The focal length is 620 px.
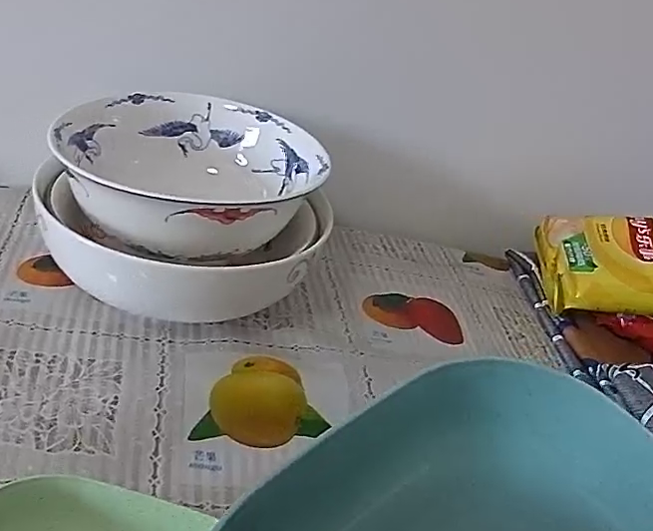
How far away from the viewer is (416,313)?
471 mm

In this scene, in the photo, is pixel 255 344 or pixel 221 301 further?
pixel 255 344

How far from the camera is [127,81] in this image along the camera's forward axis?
45.9cm

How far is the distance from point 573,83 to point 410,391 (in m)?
0.502

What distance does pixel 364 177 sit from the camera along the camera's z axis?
0.549 metres

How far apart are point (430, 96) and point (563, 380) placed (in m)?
0.407

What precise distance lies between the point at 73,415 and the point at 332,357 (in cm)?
16.6

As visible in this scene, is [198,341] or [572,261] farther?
[572,261]

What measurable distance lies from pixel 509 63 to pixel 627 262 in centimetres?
19.9

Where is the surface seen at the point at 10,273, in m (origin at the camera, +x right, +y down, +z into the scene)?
(-0.210, -0.001, 0.375)

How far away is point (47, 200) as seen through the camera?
1.146 ft

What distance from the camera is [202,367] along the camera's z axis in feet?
1.139

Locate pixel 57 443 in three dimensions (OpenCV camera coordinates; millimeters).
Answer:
(-134, 87, 277)

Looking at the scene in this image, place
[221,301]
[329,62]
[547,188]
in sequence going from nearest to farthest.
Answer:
[221,301], [329,62], [547,188]

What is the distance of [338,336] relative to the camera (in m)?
0.413

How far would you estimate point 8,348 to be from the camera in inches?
12.61

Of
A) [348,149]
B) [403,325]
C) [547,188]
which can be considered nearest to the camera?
[403,325]

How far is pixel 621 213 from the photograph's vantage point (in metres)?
0.629

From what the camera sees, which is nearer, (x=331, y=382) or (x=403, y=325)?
(x=331, y=382)

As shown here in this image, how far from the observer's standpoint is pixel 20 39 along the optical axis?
42.0 cm

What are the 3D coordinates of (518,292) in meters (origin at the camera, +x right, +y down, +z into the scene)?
(0.180, 0.019, 0.557)

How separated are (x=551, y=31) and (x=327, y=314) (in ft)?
1.114

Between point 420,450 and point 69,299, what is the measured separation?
294 millimetres
